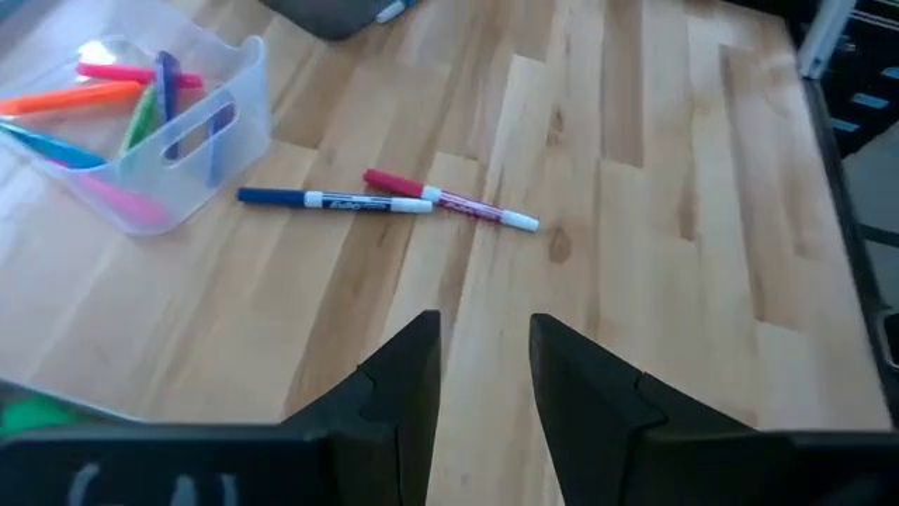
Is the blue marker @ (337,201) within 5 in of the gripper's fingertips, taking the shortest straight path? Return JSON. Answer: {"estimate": false}
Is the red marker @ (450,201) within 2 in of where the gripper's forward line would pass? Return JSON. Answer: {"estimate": true}
